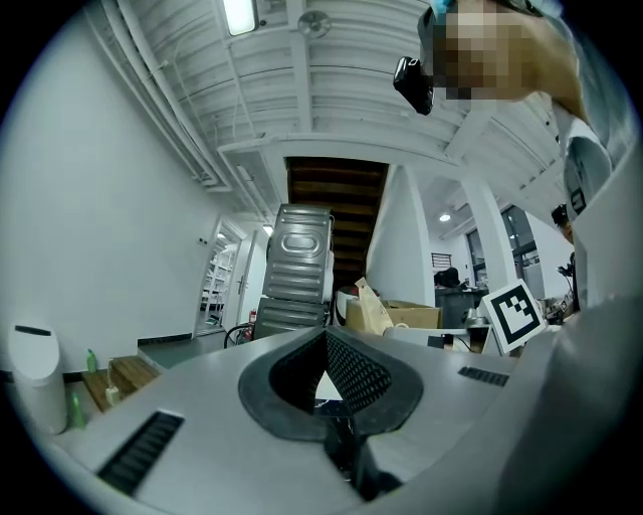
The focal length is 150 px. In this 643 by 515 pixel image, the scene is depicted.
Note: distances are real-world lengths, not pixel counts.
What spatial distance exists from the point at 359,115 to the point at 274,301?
1.95 meters

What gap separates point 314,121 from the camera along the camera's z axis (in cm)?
133.4

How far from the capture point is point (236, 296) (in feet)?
8.26

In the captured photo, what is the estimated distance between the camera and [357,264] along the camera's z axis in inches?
112.02

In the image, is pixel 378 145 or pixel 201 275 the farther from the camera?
pixel 201 275

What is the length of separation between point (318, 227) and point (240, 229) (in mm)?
2554

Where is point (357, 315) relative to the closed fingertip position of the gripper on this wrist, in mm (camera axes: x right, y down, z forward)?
(216, 346, 823)

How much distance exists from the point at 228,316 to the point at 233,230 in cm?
173.2

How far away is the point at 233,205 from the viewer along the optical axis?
2687 mm

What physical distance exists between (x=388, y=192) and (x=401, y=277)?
1.26 metres

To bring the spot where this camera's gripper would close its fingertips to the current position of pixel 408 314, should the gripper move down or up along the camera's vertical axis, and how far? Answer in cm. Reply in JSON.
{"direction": "down", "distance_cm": 31.3}

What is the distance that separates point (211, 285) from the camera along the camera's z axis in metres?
4.64

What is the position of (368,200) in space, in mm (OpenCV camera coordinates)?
(646, -763, 2040)

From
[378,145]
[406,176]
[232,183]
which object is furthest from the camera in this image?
[232,183]

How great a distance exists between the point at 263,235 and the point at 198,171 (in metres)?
2.31

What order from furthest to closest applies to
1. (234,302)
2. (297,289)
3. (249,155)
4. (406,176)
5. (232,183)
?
(234,302)
(232,183)
(249,155)
(406,176)
(297,289)

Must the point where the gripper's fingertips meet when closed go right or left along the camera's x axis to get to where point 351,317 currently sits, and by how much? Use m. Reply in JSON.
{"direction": "right", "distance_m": 0.205}

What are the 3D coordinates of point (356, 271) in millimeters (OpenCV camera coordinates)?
(630, 321, 2809)

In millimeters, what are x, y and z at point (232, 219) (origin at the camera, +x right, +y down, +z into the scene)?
(-1824, -695, 2755)

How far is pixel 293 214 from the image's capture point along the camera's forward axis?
1.32 m

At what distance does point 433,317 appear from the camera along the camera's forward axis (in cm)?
80.9

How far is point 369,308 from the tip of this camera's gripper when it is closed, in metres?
0.10

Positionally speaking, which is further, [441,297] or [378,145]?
[378,145]

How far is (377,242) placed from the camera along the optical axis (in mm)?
2462

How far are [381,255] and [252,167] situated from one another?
90.84 inches

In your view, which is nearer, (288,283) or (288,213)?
(288,283)

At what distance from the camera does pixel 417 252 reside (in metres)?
1.24
